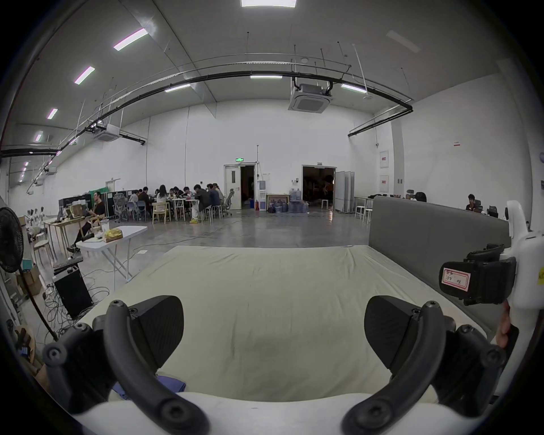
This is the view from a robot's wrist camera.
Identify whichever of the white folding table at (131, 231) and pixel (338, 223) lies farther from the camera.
Pixel (338, 223).

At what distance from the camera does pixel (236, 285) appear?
Approximately 2.9 feet.

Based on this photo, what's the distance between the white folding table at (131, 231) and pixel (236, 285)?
About 3.5 feet.

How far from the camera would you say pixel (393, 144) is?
18.0 feet from the camera.

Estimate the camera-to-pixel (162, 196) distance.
14.4 feet or so.

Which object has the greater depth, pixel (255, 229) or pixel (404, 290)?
Probably pixel (255, 229).

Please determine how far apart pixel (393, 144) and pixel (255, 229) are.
Straight line: 23.2 feet.

